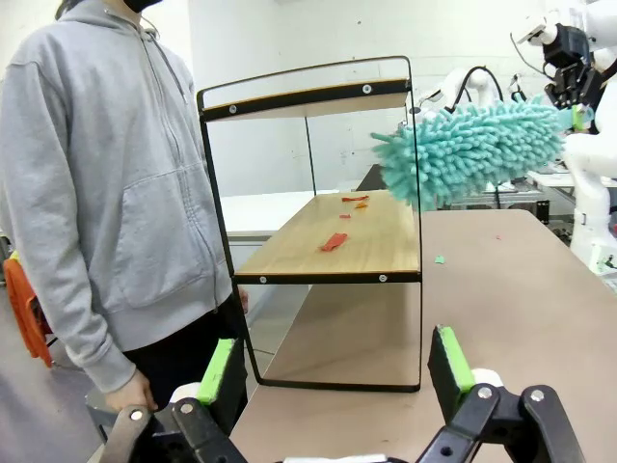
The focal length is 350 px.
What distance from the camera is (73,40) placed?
38.0 centimetres

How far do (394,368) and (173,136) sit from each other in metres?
0.52

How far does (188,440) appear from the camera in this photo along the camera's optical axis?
3.20 inches

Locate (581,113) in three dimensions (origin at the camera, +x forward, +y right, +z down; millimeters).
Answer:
(395, 421, -191)

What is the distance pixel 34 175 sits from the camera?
344 mm

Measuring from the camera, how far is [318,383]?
0.41 metres

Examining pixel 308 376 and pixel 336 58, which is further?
pixel 336 58

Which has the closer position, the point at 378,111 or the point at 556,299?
the point at 556,299

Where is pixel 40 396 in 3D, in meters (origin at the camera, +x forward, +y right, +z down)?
(1.474, -1.598, 0.952)

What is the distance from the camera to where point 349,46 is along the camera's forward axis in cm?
314.3

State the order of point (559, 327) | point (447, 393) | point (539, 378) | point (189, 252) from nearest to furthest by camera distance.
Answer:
point (447, 393) → point (539, 378) → point (559, 327) → point (189, 252)

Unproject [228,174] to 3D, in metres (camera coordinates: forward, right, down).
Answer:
(2.213, -0.528, -0.412)

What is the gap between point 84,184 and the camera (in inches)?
16.95

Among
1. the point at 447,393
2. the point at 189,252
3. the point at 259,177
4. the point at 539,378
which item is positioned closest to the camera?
the point at 447,393

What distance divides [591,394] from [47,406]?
226.9 cm

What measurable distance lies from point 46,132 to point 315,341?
0.49 meters

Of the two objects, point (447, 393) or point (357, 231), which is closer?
point (447, 393)

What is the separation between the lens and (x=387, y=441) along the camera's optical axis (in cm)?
31.4

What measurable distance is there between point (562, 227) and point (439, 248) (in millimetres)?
3170

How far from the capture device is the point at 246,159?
249.3 centimetres

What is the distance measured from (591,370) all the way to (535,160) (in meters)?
0.29

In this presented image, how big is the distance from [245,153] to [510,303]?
2.23 meters

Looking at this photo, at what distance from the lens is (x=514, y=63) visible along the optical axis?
2.80m
